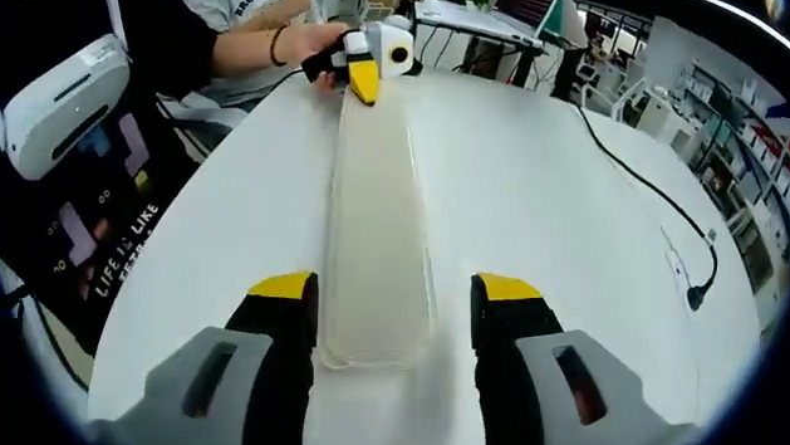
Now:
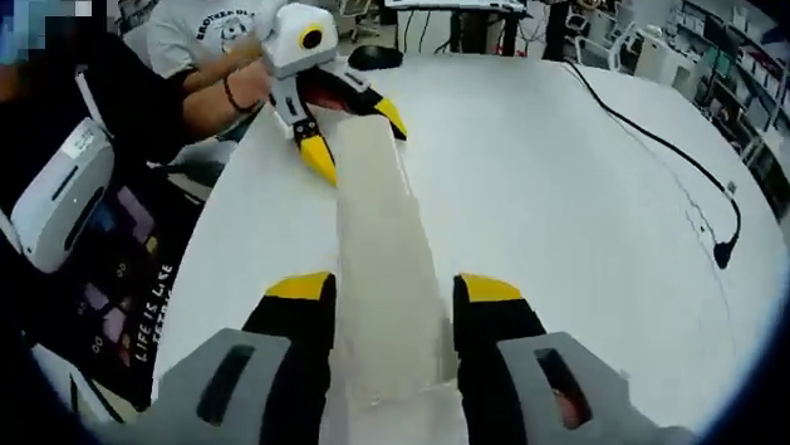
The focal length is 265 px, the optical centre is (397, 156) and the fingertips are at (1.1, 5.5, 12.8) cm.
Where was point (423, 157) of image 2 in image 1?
[430, 161]
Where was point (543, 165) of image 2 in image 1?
[543, 187]
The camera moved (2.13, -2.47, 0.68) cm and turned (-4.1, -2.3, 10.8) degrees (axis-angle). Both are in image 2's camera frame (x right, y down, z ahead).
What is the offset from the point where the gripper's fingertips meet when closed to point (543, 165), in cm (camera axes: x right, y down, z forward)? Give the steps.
In image 1: (543, 187)
Lens distortion: large, but it has little effect on this depth
Corrected for the turn = (543, 187) rotated by (4.1, 2.3, -10.8) degrees = (558, 139)
Parallax in y = 139 − 165 = -26 px
Pixels from centre = 139 − 156 = -17 px
Depth = (focal length × move down − pixels from centre × move ahead) / parallax = (265 × (-2.47) − (-17) × 0.68) / (-26) = (-654.55 − (-11.56)) / (-26) = -642.99 / (-26) = 24.7 cm
Right of the camera ≈ 15.3 cm
Down from the camera ≈ 0.9 cm
Offset = (right, down, depth) − fingertips = (15.3, 0.9, 24.7) − (1.1, 5.5, 12.8) = (14.2, -4.6, 11.9) cm
Between the fingers? no
